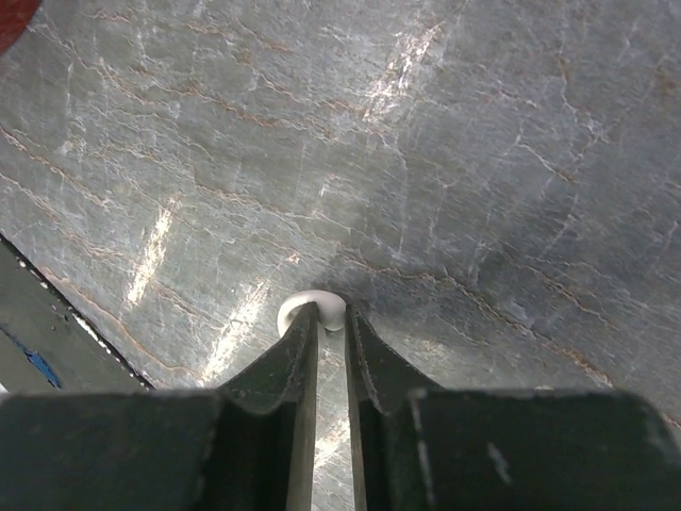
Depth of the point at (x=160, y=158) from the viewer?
17 centimetres
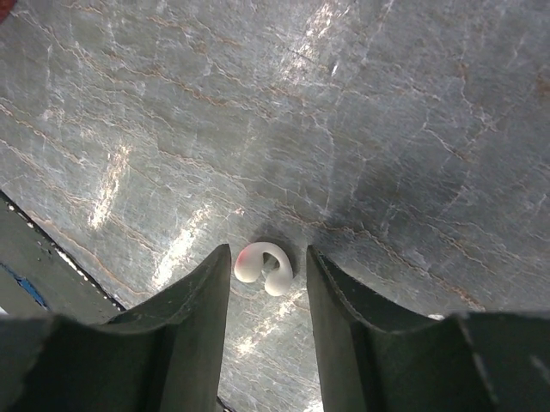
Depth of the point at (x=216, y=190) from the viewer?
16 centimetres
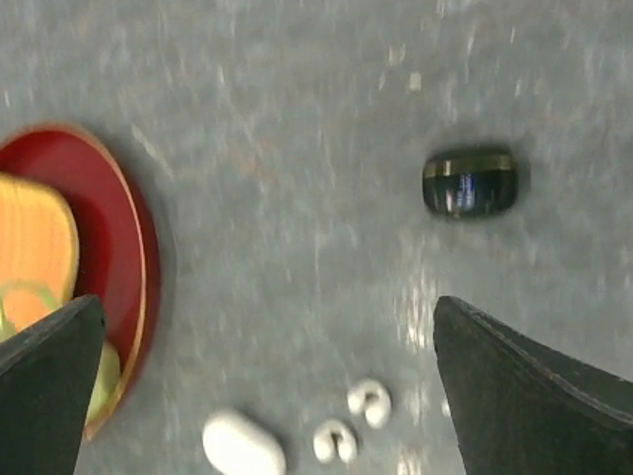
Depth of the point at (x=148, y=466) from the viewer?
46 centimetres
